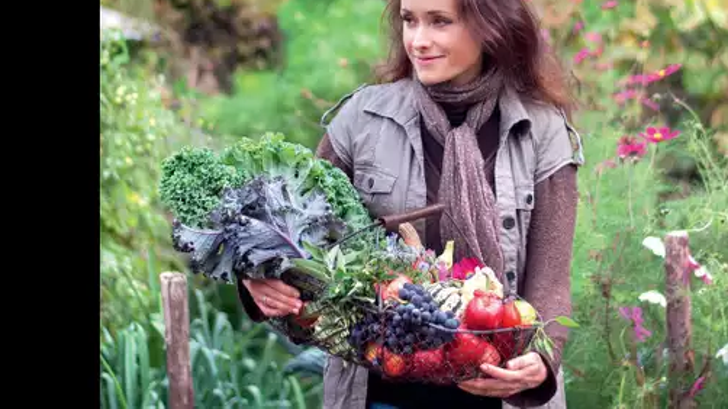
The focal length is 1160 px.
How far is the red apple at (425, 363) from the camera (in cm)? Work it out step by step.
Edges: (411, 363), (443, 363)
Real span: about 6.3 cm
Span in the image = 443 - 411 = 32 px
Depth = focal length * real span / span in the image = 1160 * 6.3 / 32 = 228.4 cm
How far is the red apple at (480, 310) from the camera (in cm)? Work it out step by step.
Edges: (464, 311), (503, 311)
Real span: about 7.6 cm
Span in the image = 503 - 464 = 39 px
Depth = focal length * real span / span in the image = 1160 * 7.6 / 39 = 226.1 cm
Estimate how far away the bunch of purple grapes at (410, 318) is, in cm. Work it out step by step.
Edges: (354, 324), (459, 324)
Real span: about 20.2 cm
Span in the image = 459 - 354 = 105 px
Depth = focal length * real span / span in the image = 1160 * 20.2 / 105 = 223.2 cm
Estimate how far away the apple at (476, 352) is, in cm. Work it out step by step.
Edges: (446, 355), (500, 355)
Real span: about 10.4 cm
Span in the image = 500 - 446 = 54 px
Depth = focal length * real span / span in the image = 1160 * 10.4 / 54 = 223.4 cm
